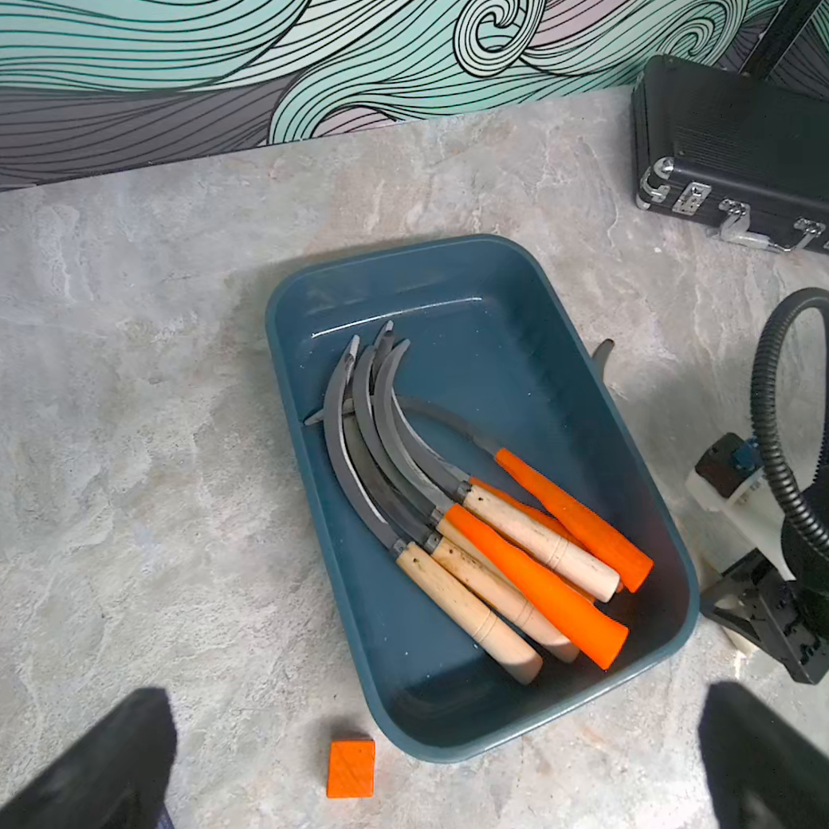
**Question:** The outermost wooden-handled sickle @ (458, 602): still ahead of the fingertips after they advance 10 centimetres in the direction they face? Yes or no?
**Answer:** yes

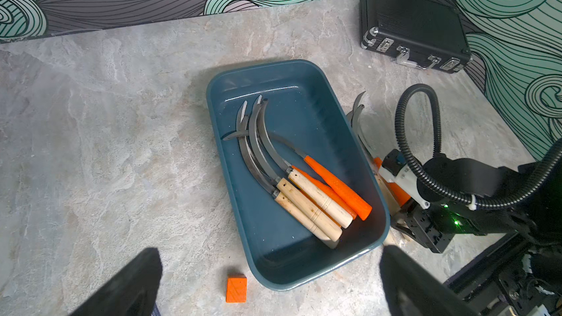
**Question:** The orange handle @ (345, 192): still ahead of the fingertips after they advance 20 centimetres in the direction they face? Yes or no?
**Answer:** yes

